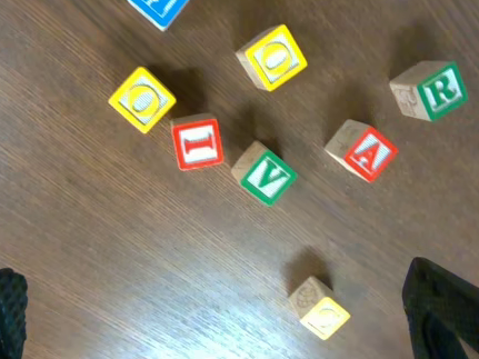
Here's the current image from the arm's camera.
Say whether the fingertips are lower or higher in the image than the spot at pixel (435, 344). Higher.
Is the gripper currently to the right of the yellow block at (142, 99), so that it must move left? Yes.
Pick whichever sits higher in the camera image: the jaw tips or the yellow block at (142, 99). The yellow block at (142, 99).
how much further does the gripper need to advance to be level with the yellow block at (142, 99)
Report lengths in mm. 145
